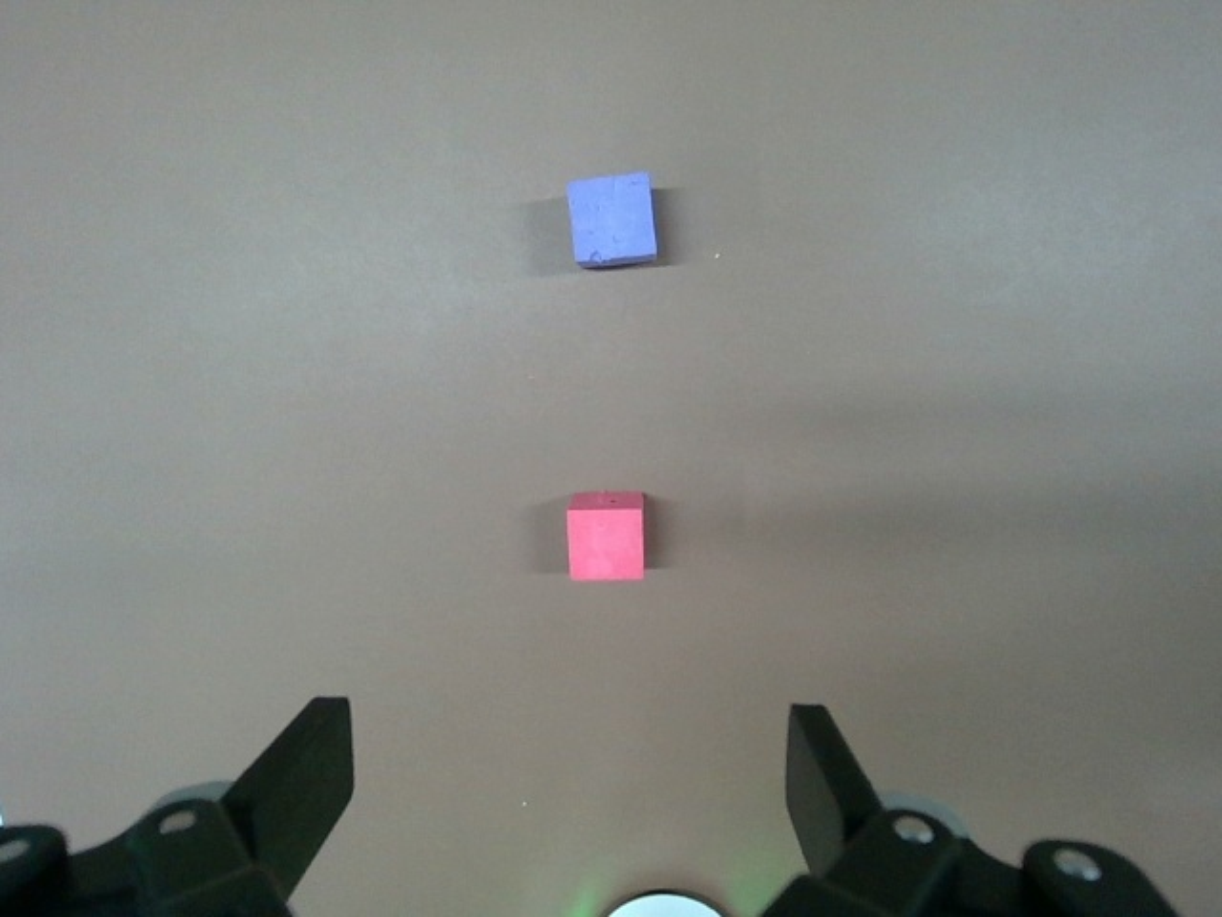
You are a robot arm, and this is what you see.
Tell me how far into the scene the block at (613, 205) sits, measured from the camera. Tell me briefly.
The depth of the block at (613, 205) is 54.4 cm.
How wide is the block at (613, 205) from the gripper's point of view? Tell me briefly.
To fit around the block at (613, 205), the fingers should spread 6.1 cm.
